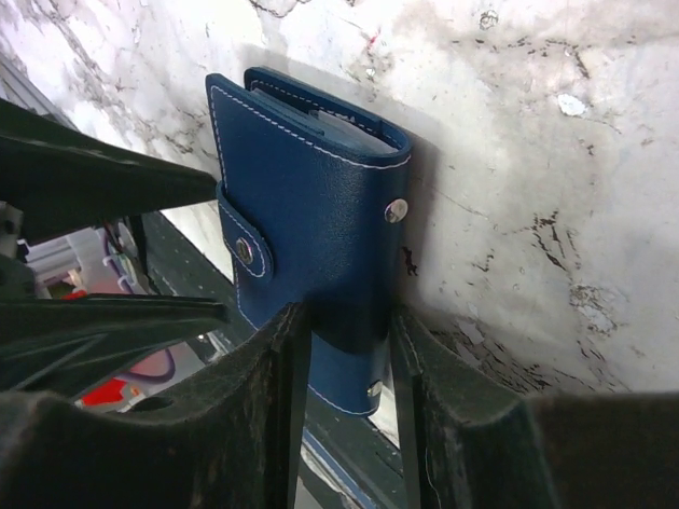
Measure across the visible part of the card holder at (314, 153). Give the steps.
Real span ≈ 11.1 cm
Edges: (305, 84), (338, 409)
Span in pixels = sqrt((338 - 305)^2 + (409 - 84)^2) = 327 px
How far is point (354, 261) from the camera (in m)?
0.126
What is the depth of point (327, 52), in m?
0.127
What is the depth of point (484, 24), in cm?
9.2
